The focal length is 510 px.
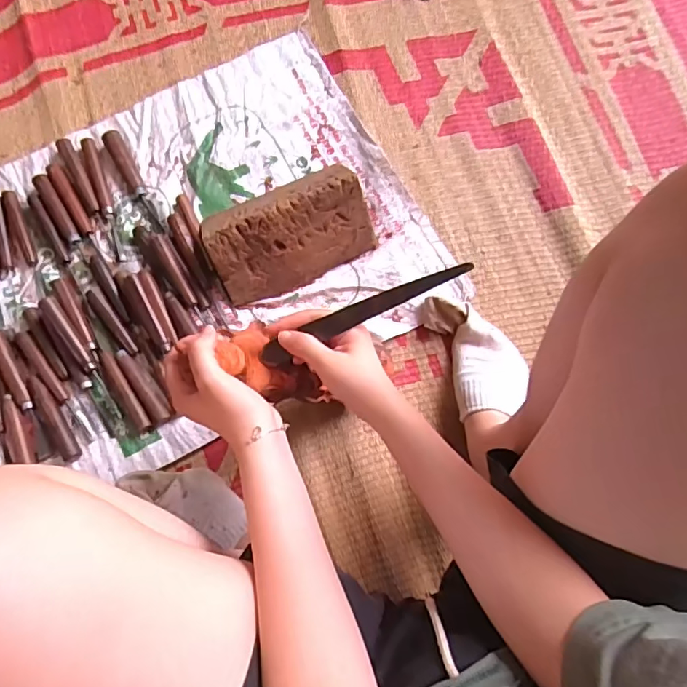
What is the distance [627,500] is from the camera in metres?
0.332

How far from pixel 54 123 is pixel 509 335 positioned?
0.701 m

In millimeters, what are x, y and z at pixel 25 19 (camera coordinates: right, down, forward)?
(-479, -489, 765)

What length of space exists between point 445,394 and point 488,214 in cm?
25.4

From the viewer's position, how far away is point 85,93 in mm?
738

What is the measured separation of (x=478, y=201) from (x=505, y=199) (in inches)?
1.43

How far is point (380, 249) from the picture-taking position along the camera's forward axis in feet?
2.216

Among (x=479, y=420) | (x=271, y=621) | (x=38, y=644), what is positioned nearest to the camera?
(x=38, y=644)

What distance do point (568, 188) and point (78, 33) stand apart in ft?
2.469

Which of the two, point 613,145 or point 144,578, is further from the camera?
point 613,145

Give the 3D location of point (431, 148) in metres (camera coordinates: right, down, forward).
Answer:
(0.124, -0.273, 0.711)

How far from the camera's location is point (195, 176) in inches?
27.55

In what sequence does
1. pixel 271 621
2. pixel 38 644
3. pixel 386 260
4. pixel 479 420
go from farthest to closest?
1. pixel 386 260
2. pixel 479 420
3. pixel 271 621
4. pixel 38 644

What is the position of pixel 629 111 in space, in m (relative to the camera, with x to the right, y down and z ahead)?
(0.401, -0.325, 0.713)

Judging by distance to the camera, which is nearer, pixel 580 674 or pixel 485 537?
pixel 580 674

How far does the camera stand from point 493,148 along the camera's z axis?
708mm

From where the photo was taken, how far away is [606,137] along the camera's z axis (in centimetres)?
70.0

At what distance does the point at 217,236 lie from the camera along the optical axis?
2.035ft

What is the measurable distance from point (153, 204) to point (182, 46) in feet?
0.850

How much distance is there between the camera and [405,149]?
2.336ft

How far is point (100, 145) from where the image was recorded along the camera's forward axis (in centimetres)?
71.1

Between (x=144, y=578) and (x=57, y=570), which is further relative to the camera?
(x=144, y=578)

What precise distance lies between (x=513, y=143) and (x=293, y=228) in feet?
1.095
